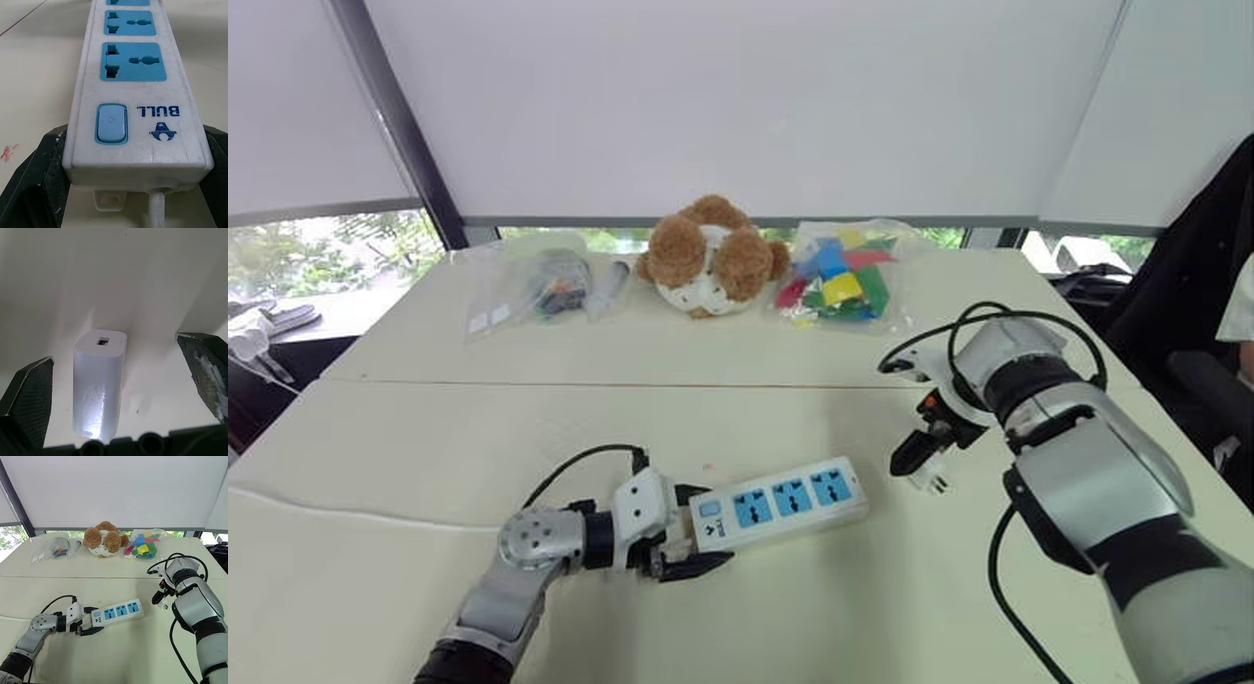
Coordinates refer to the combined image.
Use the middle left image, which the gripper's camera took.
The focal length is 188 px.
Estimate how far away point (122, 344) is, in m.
0.087
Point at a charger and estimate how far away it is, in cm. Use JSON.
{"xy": [99, 390], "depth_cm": 8.8}
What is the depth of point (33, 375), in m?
0.080
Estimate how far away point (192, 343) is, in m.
0.084
